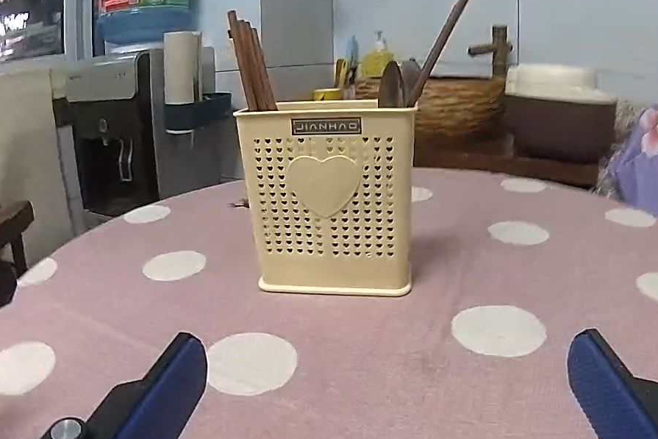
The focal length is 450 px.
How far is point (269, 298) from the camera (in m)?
0.371
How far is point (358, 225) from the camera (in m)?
0.357
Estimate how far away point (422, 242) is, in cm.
48.5
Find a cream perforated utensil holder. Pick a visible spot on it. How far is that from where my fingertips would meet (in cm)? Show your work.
Where the fingertips would meet: pixel (391, 331), depth ≈ 12.9 cm
Cream perforated utensil holder: pixel (326, 168), depth ≈ 34.0 cm
Ahead = object depth - fingertip depth = 34.0 - 12.9 = 21.1 cm
Right of the fingertips ≈ -4.7 cm
Down from the fingertips ≈ -6.5 cm
Straight-line distance = sqrt(ahead^2 + right^2 + down^2) = sqrt(21.1^2 + (-4.7)^2 + (-6.5)^2) = 22.6 cm
